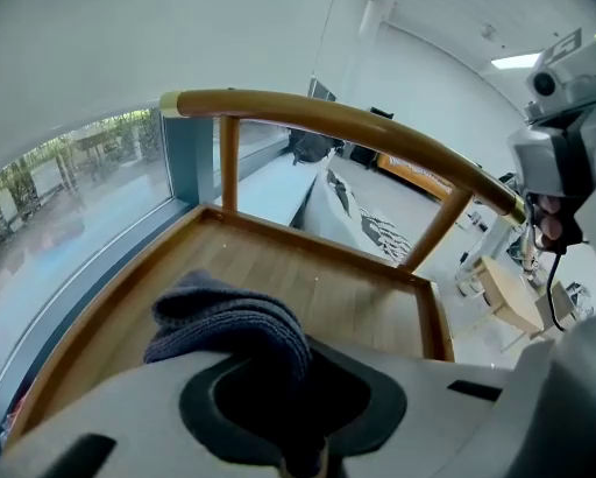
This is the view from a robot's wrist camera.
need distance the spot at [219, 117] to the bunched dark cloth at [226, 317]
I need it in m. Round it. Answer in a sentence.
The 3D distance between the spot at [219, 117] and the bunched dark cloth at [226, 317] comes to 0.17 meters.
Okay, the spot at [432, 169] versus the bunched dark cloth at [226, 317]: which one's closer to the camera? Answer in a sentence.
Out of the spot at [432, 169] and the bunched dark cloth at [226, 317], closest to the camera is the bunched dark cloth at [226, 317].
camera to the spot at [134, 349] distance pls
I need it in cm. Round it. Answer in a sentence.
In this image, the depth of the spot at [134, 349] is roughly 8 centimeters.
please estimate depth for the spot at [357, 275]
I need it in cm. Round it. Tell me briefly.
The spot at [357, 275] is at a depth of 18 centimeters.
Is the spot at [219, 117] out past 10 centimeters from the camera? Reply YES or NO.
YES.
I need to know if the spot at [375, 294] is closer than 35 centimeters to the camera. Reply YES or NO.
YES.
